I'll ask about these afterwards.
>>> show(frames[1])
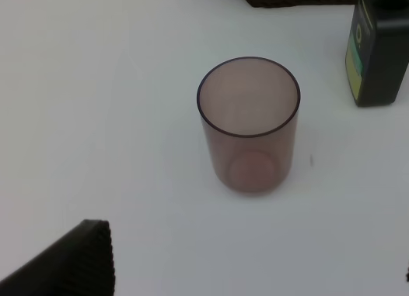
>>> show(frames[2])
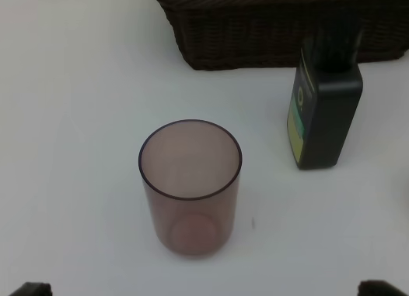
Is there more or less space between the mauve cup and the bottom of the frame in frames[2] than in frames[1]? Less
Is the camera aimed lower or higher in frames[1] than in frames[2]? Lower
